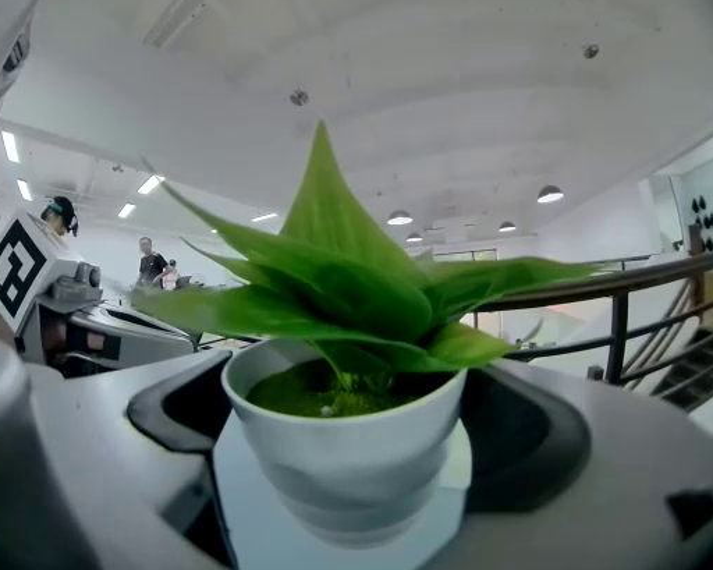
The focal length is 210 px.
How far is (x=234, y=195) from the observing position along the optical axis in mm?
2300

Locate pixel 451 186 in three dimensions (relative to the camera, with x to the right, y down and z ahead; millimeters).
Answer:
(2528, -2505, 4826)

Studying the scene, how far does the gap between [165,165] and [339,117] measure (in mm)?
2670

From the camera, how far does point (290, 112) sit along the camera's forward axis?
249.1 cm

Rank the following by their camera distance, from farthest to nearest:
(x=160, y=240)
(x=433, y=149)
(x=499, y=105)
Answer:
(x=160, y=240) > (x=433, y=149) > (x=499, y=105)

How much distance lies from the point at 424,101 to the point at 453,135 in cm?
109.6

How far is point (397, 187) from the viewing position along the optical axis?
5.27 metres

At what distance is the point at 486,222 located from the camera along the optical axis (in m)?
5.89

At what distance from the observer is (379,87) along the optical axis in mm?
2155

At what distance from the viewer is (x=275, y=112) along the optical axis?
2420 millimetres

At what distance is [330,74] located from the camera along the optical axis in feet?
6.17

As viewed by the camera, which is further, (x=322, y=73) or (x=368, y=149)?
(x=368, y=149)

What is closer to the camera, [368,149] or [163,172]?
[163,172]

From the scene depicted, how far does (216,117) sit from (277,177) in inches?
52.11

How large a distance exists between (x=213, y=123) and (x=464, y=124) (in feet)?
12.91

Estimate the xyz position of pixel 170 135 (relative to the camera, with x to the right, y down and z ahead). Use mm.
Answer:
(-1875, -1440, 1313)

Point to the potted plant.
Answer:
(347, 441)

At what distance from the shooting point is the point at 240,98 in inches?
73.81
